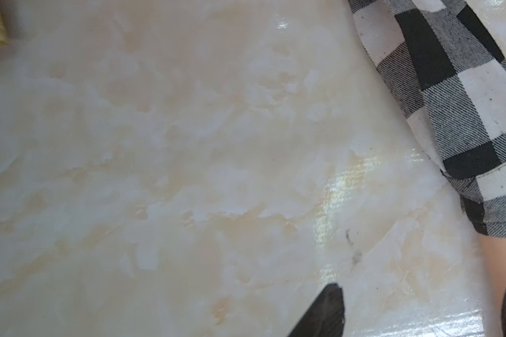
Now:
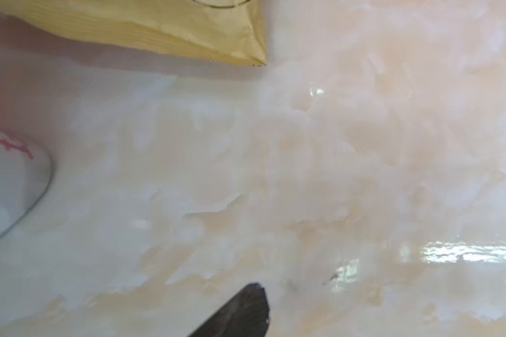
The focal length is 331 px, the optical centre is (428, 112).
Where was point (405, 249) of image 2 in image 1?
[164, 175]
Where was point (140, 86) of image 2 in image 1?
out of view
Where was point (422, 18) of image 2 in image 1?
out of view
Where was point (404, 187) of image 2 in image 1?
[158, 128]
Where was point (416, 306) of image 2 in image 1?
[176, 215]
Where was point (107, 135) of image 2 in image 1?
out of view
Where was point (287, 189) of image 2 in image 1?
[57, 145]
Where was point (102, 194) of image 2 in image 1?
out of view
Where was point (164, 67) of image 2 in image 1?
out of view
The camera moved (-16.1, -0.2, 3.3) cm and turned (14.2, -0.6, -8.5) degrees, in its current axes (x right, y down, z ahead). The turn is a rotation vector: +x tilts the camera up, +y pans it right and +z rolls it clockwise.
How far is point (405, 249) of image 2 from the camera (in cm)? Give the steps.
In image 1: (164, 175)
Lens distortion: small, but non-square pixels can throw off triangulation
Depth by eye ≈ 16.6 cm
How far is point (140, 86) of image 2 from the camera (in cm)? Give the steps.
In image 1: out of view, so can't triangulate
Depth by eye ≈ 17.5 cm
